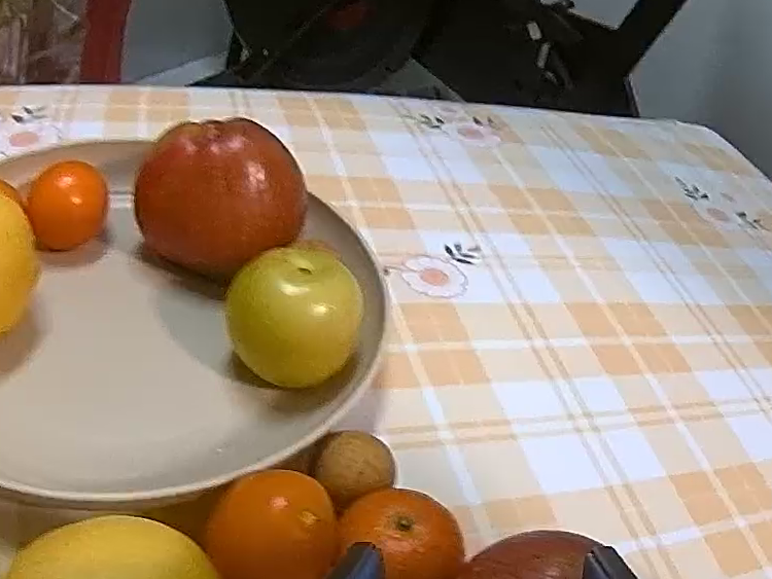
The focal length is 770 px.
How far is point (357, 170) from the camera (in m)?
0.397
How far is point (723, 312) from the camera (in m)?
0.399
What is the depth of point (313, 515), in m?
0.192
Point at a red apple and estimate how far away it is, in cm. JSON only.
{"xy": [217, 187], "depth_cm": 26.5}
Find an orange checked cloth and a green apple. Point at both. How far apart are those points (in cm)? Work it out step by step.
Orange checked cloth: at (629, 350), depth: about 34.8 cm
Green apple: at (291, 303), depth: about 24.2 cm
Difference in the image plane: about 12.9 cm
Depth difference = 34.8 - 24.2 = 10.6 cm
Total distance = sqrt(difference in the image plane^2 + depth difference^2) = sqrt(12.9^2 + 10.6^2) = 16.7 cm
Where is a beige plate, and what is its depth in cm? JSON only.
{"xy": [114, 396], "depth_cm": 23.9}
